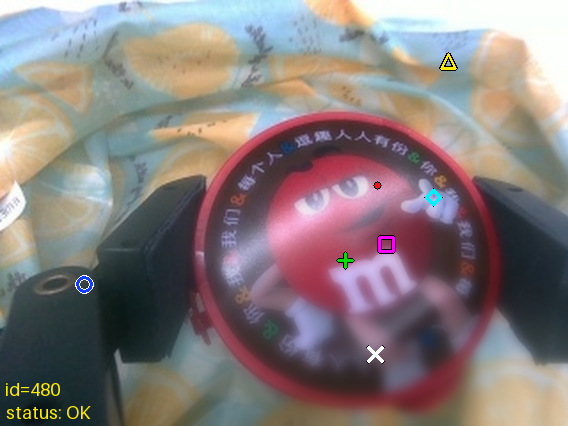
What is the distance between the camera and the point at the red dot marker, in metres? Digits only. 0.086
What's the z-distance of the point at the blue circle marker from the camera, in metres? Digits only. 0.069
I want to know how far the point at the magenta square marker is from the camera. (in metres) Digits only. 0.080
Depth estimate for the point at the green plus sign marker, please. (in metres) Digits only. 0.079
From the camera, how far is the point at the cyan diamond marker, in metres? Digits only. 0.085
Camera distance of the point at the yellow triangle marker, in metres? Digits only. 0.156
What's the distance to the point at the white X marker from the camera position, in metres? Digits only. 0.071
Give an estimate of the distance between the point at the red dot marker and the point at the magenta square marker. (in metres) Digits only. 0.014
